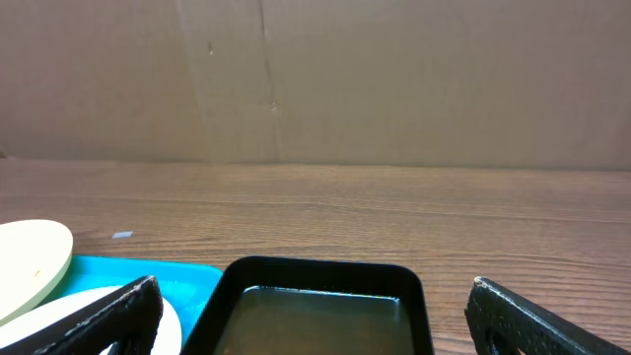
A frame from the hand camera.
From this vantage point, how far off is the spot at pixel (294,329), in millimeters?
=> The depth is 294 mm.
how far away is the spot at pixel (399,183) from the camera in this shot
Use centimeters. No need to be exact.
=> It's 56 cm away.
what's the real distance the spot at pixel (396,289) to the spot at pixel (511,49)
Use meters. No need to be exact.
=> My estimate is 0.43 m.
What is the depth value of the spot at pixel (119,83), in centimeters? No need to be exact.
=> Around 64 cm.
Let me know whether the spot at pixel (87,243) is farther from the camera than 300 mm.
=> Yes.
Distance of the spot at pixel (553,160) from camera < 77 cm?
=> Yes.
